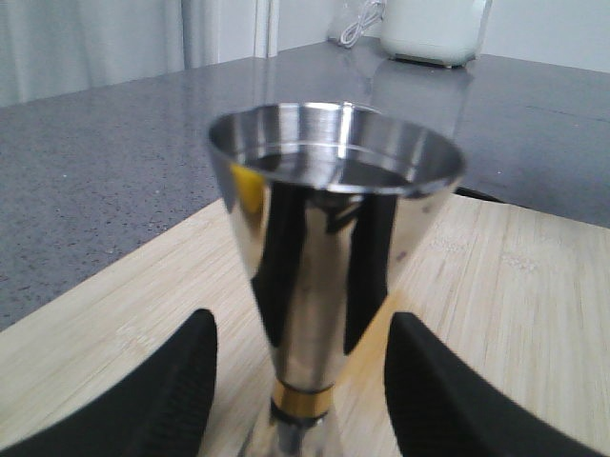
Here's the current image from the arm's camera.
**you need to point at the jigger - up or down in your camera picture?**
Up

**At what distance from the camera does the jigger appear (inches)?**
2.7 inches

